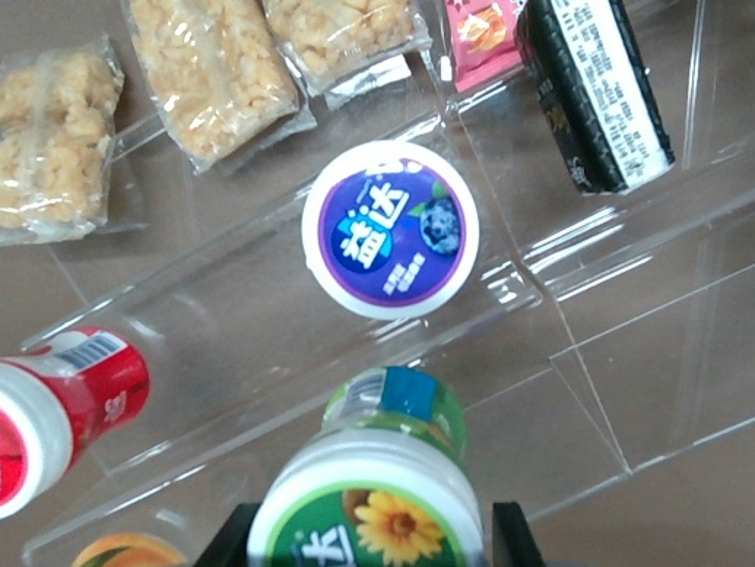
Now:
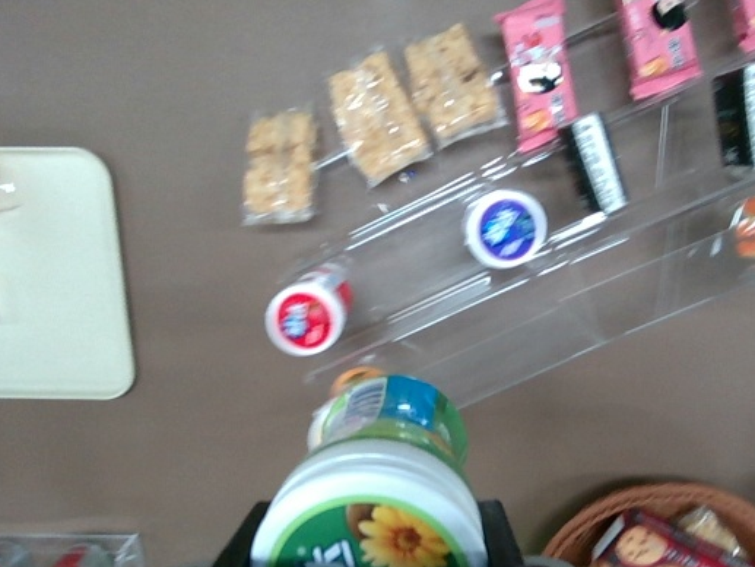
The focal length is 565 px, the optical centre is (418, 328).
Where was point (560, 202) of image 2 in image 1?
[545, 188]
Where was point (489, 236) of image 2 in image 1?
[351, 249]
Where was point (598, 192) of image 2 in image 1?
[609, 141]
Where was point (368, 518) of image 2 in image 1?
moved
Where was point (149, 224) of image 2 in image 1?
out of view
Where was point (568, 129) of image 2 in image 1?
[536, 3]
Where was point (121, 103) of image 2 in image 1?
out of view
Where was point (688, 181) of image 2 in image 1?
out of view
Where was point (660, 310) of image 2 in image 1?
[727, 367]
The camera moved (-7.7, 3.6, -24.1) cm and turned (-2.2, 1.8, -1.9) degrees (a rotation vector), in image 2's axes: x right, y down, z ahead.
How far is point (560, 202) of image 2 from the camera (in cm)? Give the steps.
Match in image 1: (545, 188)
Lens distortion: small
Corrected for the turn = (545, 188) rotated by (2.2, -1.8, 1.9) degrees = (533, 170)
Shift in y = 170 - 202 = -32 px
Pixels from centre = 170 - 328 = -158 px
Depth = (focal length * move down - pixels from centre * move ahead) / shift = (565 * 3.6 - (-158) * (-24.1)) / (-32) = (2034 - 3807.8) / (-32) = -1773.8 / (-32) = 55.4 cm
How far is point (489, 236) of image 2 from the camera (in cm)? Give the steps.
Match in image 1: (351, 249)
Lens distortion: small
Corrected for the turn = (351, 249) rotated by (2.2, -1.8, 1.9) degrees = (336, 224)
Shift in x = 336 - 489 = -153 px
Pixels from centre = 336 - 418 = -82 px
Depth = (focal length * move right - pixels from centre * move ahead) / shift = (565 * (-7.7) - (-82) * (-24.1)) / (-153) = (-4350.5 - 1976.2) / (-153) = -6326.7 / (-153) = 41.4 cm
